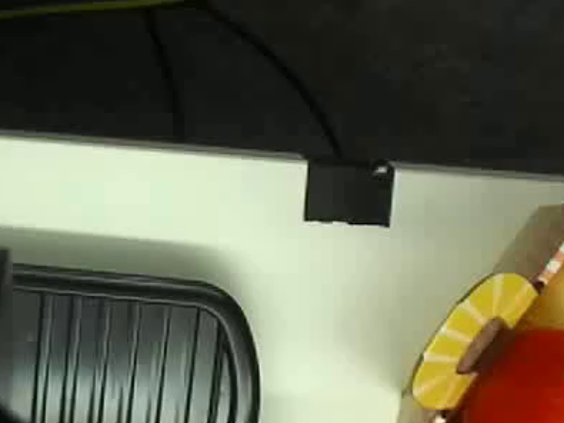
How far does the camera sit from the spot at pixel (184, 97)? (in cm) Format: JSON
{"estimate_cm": 142.5}
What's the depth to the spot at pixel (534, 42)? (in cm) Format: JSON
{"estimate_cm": 145.6}
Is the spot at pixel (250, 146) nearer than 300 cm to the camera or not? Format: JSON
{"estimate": true}
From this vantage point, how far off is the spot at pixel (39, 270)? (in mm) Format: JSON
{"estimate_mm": 601}
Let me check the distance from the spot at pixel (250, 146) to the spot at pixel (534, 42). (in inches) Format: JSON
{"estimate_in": 15.5}
